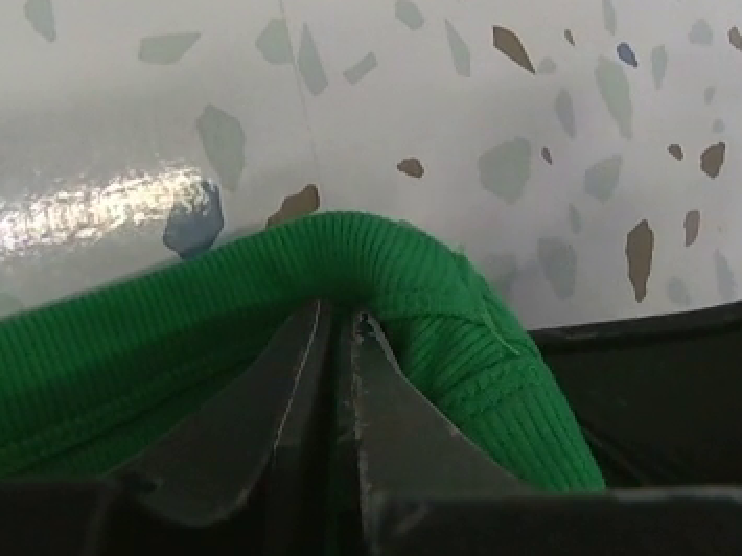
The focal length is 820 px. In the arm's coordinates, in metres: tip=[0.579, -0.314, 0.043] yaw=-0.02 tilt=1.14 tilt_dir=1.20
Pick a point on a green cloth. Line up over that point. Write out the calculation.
Green cloth: pixel (63, 387)
Spot straight below the gripper: (336, 319)
Error right in the image ~ -0.043 m
Error up in the image ~ -0.012 m
Image right, in the arm's axes = (cos(yaw), sin(yaw)) = (cos(-0.02), sin(-0.02)) = (1.000, -0.020)
Image up, in the arm's axes = (-sin(yaw), cos(yaw)) = (0.020, 1.000)
Move = error right * image right + error up * image up = -0.043 * (1.000, -0.020) + (-0.012) * (0.020, 1.000) = (-0.043, -0.011) m
New position = tip + move = (0.579, -0.314) + (-0.043, -0.011) = (0.536, -0.325) m
Length of the move = sqrt((-0.043)**2 + (-0.011)**2) = 0.044 m
Lined up before the move (within 0.02 m)? 0.044 >= 0.02, so no
